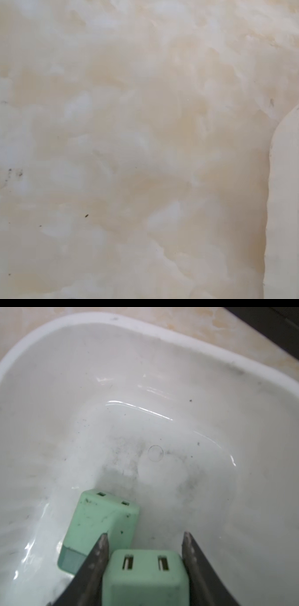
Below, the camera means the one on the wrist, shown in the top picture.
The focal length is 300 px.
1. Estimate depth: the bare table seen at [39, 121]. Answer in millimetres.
approx. 195 millimetres
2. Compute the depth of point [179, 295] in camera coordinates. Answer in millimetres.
approx. 176 millimetres
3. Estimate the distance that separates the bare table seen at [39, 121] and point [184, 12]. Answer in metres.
approx. 0.121 metres
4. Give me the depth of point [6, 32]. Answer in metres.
approx. 0.206 metres
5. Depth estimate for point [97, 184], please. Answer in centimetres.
approx. 18.8 centimetres
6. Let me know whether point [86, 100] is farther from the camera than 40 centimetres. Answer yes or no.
no
